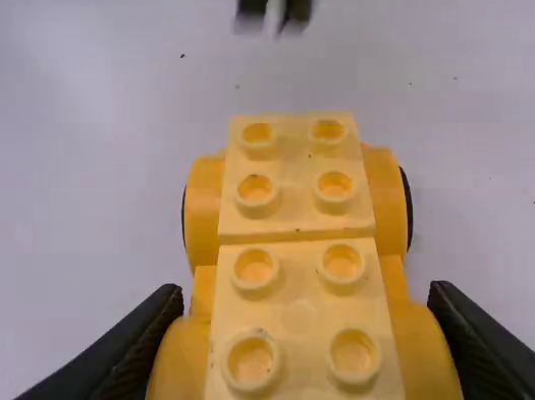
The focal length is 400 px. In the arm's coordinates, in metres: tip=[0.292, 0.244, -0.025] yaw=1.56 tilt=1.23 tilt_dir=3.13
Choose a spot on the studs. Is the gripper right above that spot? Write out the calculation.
Studs: at (334, 189)
Spot straight below the gripper: (312, 306)
Error right in the image ~ 0.005 m
Error up in the image ~ 0.014 m
Image right, in the arm's axes = (cos(yaw), sin(yaw)) = (cos(1.56), sin(1.56)) = (0.011, 1.000)
Image up, in the arm's axes = (-sin(yaw), cos(yaw)) = (-1.000, 0.011)
Move = error right * image right + error up * image up = 0.005 * (0.011, 1.000) + 0.014 * (-1.000, 0.011) = (-0.014, 0.005) m
New position = tip + move = (0.292, 0.244) + (-0.014, 0.005) = (0.278, 0.249) m
Distance to move = sqrt((-0.014)**2 + 0.005**2) = 0.015 m
Lined up (within 0.02 m)? 0.015 < 0.02, so yes
